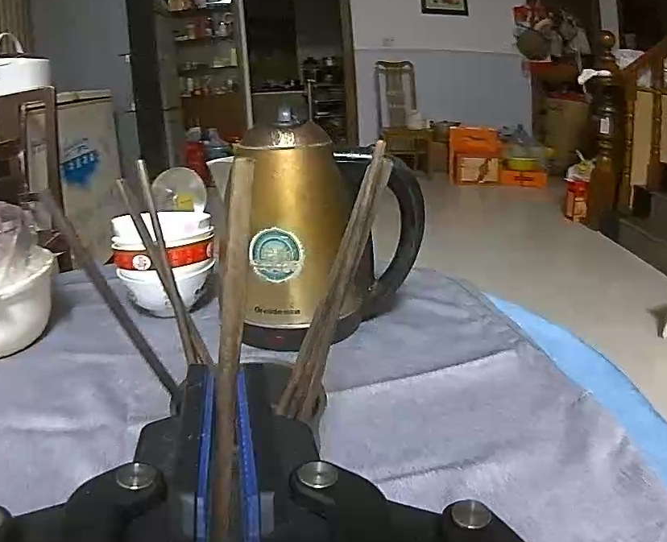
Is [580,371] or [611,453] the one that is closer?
[611,453]

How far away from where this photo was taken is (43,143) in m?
1.40

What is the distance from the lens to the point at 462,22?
4171 millimetres

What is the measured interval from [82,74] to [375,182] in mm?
2825

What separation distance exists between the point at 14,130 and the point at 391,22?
3711mm

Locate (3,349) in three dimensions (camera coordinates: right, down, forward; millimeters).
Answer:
(-337, 87, 428)

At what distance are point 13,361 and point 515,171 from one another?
4.16m

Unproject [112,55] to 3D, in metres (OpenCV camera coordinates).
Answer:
(-1.212, -1.237, 2.426)

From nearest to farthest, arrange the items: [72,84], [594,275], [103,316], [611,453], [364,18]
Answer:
[611,453]
[103,316]
[594,275]
[72,84]
[364,18]

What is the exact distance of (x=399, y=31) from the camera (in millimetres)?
4173

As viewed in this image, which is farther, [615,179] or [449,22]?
[449,22]

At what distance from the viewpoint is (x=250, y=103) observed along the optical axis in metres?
4.43

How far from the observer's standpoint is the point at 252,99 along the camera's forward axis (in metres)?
4.66

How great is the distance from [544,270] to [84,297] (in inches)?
84.86

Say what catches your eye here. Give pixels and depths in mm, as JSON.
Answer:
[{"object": "brass kettle", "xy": [292, 237], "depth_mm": 447}, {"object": "brownish chopstick", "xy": [235, 261], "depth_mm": 129}]

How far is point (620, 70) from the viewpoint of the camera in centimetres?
243.1

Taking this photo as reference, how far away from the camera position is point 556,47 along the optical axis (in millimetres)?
4270

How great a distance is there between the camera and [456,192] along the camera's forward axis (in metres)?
3.76
